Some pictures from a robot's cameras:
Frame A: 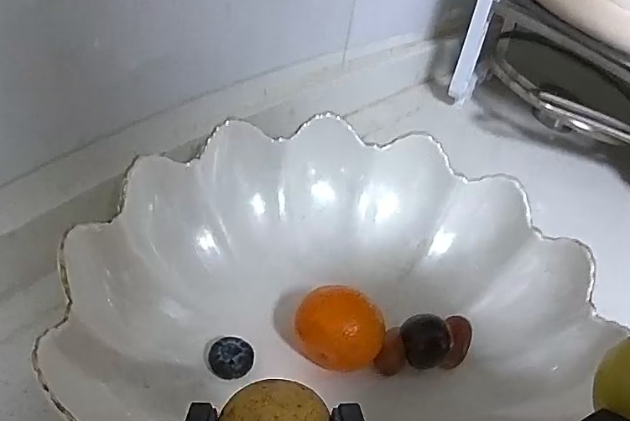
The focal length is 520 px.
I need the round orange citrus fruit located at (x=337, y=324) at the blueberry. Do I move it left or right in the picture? Left
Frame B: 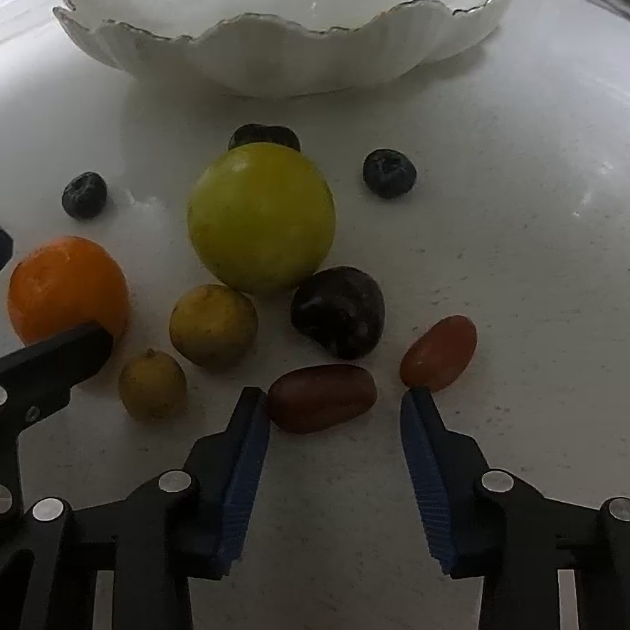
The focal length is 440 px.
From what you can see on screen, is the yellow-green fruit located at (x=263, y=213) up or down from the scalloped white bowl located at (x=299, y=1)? Down
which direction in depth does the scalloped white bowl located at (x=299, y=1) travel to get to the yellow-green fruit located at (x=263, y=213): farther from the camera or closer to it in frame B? Closer
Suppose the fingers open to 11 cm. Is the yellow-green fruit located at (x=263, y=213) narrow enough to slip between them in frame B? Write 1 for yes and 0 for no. 1
